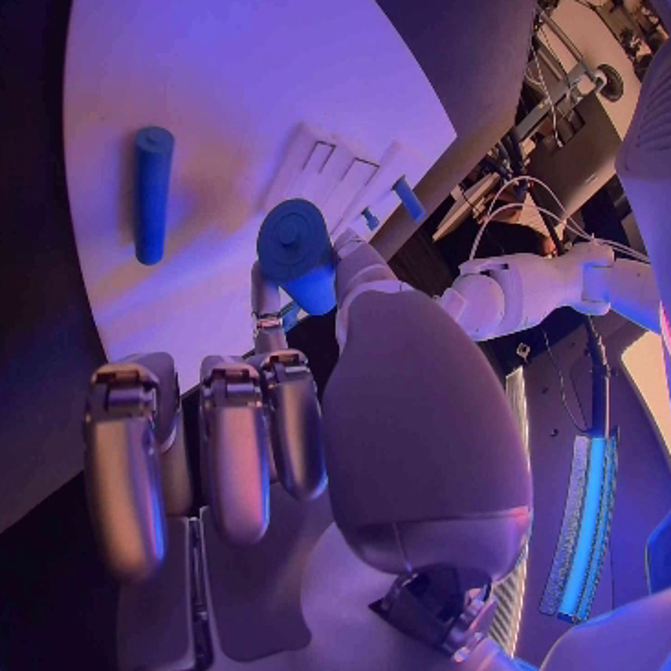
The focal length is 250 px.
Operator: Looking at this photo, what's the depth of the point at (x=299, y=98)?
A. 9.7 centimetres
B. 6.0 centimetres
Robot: A
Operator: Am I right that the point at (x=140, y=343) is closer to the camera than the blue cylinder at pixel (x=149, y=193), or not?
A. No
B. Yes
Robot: A
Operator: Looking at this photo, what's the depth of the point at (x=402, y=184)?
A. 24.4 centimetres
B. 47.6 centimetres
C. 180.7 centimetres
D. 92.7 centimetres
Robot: A
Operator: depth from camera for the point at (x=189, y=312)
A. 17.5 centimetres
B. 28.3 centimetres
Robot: A
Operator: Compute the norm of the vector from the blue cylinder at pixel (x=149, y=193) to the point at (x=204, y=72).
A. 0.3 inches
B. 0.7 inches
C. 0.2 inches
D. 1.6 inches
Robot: D
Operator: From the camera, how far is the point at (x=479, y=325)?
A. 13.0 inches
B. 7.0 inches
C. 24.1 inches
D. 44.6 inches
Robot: A
